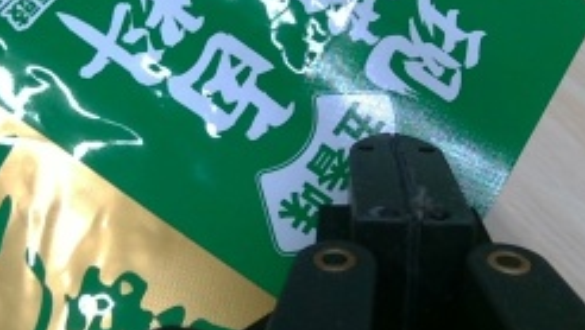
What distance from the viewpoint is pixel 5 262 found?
11.7 centimetres

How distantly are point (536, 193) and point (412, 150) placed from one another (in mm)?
39

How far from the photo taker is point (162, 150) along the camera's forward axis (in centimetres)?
12.1

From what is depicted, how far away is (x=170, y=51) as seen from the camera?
0.413 ft

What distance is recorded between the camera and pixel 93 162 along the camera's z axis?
12.1 centimetres

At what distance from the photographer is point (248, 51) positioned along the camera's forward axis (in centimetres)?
12.5

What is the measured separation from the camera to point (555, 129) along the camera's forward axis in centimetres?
11.5

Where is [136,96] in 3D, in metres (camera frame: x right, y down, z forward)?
(-0.036, -0.016, 0.124)

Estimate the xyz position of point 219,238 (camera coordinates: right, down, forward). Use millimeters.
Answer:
(-15, 16, 115)

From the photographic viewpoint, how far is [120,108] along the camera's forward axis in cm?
12.4

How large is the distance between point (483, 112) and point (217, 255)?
6.8 centimetres

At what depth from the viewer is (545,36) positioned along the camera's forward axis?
12.1 cm

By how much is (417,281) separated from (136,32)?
0.299 ft

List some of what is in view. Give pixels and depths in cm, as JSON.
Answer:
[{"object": "pouch", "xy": [131, 91], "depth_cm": 12.4}]

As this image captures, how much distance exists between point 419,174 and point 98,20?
89 mm
